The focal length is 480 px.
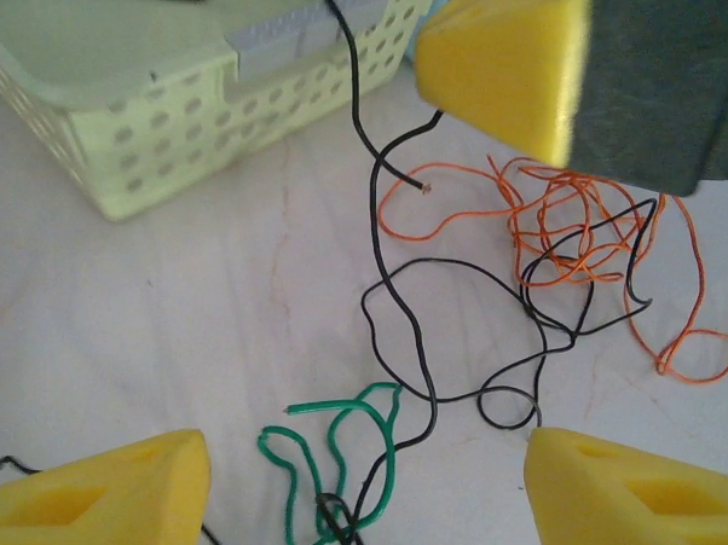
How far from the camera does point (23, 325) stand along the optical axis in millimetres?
182

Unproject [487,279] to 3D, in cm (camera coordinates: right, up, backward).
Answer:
(6.4, -0.4, -24.8)

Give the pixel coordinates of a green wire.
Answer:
[392, 459]

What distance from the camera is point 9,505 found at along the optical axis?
64 millimetres

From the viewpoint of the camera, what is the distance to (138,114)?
16.2cm

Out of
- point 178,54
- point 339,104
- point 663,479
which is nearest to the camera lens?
point 663,479

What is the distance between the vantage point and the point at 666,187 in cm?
10.6

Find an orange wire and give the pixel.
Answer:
(559, 228)

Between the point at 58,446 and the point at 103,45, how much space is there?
0.207 m

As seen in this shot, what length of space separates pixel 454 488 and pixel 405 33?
230mm

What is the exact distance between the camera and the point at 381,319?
0.222 metres

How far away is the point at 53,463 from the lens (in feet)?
0.539

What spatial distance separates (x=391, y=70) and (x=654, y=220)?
0.616 ft

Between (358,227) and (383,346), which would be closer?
(383,346)

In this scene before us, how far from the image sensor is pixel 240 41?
0.548 feet

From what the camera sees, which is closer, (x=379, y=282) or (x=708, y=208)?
(x=379, y=282)

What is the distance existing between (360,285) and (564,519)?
0.158 m

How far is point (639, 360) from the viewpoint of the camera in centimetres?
24.8

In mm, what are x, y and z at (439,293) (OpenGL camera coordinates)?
(37, -10, -237)
